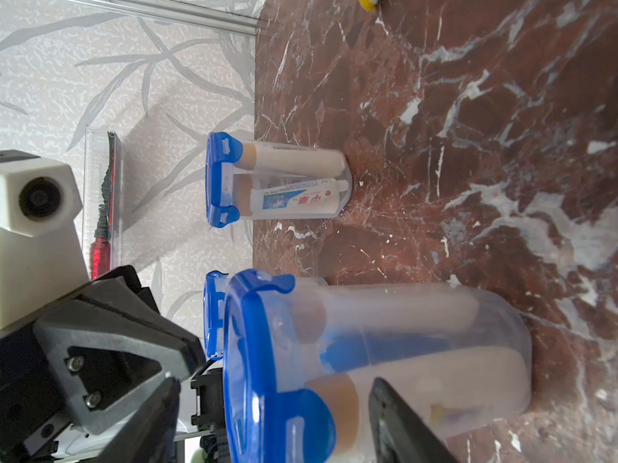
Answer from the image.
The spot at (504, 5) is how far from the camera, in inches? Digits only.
6.8
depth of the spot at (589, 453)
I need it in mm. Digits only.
143
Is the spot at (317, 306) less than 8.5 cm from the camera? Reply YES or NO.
NO.
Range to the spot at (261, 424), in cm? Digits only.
9.4
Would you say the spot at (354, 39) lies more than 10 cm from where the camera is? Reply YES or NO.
YES.
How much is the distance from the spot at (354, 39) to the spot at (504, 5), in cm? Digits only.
16.5
